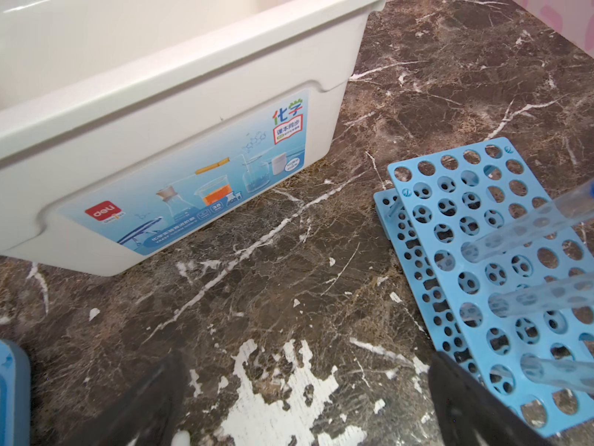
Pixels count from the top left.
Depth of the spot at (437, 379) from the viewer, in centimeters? ~8.6 centimeters.
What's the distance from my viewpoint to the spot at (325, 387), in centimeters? ~21.1 centimeters.
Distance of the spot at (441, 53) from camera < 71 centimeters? Yes.
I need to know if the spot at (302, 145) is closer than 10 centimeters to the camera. No.
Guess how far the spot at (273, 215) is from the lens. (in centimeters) ~27.6 centimeters.
